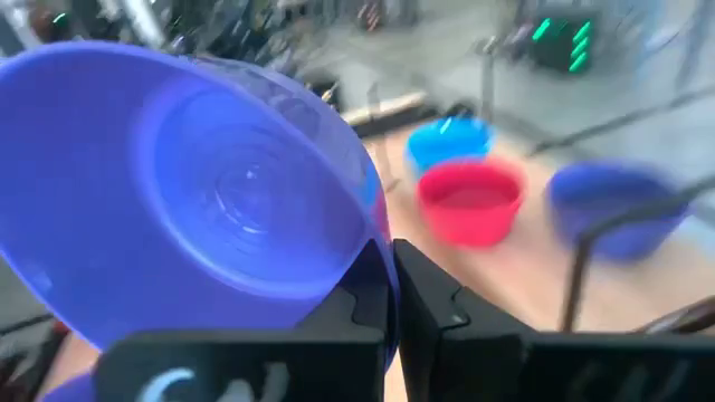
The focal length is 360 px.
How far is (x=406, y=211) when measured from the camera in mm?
565

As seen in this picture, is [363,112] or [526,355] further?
[363,112]

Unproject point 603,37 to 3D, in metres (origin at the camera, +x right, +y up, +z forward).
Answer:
(1.905, 1.227, 2.731)

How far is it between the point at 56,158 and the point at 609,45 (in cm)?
355.6

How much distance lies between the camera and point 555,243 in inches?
16.42

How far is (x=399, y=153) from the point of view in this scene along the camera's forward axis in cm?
72.1

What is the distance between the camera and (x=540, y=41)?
9.319ft

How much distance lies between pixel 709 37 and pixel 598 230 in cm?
349.8

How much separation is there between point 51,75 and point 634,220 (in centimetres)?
31.5

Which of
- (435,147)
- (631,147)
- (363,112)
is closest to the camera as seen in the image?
(435,147)

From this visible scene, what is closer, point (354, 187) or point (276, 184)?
point (354, 187)

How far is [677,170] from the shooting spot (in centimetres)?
171.3

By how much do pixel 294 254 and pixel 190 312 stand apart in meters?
0.047

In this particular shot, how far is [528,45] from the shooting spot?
9.632ft

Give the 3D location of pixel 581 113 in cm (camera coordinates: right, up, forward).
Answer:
(145.9, 54.2, 230.6)

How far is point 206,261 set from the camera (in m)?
0.153

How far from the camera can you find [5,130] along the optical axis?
0.105 meters

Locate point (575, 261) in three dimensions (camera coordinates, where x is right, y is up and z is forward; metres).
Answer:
(0.165, -0.048, 0.267)

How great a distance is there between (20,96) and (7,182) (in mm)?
32

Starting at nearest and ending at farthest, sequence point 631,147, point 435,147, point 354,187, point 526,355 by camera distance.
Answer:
point 526,355 < point 354,187 < point 435,147 < point 631,147

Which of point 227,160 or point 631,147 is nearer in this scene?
point 227,160

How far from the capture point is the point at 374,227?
3.30 inches

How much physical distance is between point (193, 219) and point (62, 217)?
0.144 ft
